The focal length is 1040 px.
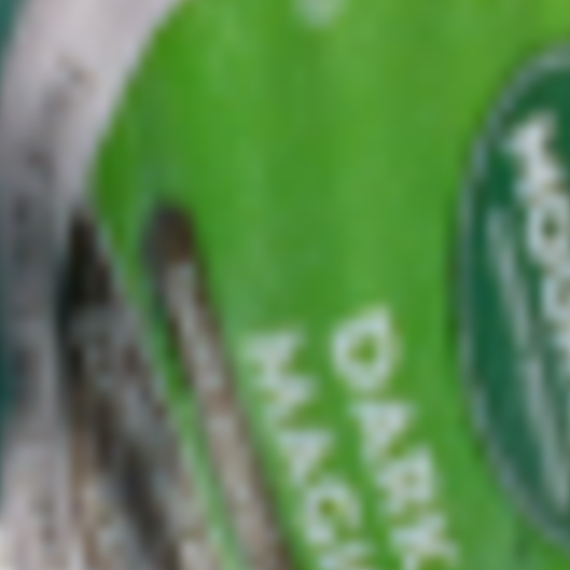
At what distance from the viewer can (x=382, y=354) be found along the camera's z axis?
0.10 metres

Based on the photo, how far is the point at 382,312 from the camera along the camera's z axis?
102mm

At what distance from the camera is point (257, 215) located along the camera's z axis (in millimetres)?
102

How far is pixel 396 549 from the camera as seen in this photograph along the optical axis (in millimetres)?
106

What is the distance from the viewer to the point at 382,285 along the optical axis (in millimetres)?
102

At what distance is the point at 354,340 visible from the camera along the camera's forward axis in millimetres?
103

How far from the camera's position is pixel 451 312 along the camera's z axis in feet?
0.33

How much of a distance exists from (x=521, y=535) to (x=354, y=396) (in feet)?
0.08

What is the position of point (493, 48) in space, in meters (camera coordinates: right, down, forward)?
(0.020, -0.022, 0.097)

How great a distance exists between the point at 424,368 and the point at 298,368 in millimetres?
13

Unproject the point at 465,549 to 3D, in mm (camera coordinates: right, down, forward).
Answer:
(19, 27, 105)

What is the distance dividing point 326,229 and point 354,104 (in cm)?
1.2

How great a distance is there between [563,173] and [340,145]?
0.02m

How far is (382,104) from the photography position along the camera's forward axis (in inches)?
3.89

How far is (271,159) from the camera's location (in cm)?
10.1

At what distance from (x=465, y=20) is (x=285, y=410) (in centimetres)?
4.2

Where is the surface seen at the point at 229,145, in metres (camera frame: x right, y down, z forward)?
(-0.005, -0.014, 0.102)
